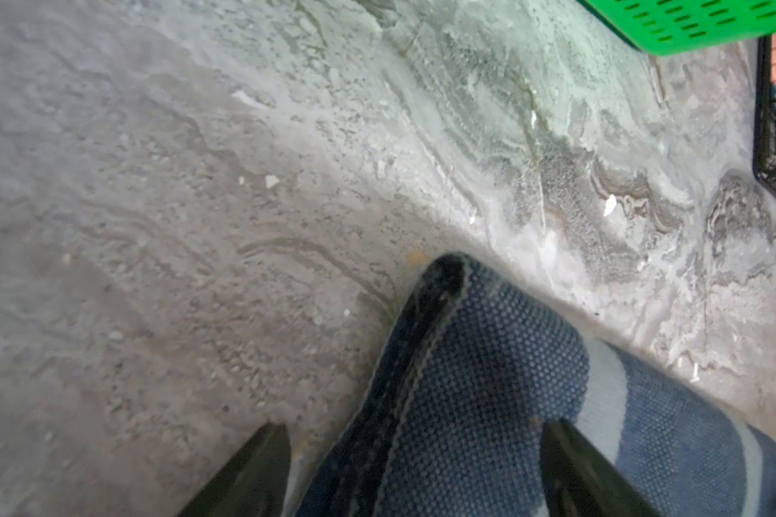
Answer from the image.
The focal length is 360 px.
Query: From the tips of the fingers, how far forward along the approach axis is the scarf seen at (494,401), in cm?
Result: 0.8 cm.
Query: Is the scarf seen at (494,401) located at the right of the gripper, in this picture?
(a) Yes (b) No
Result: a
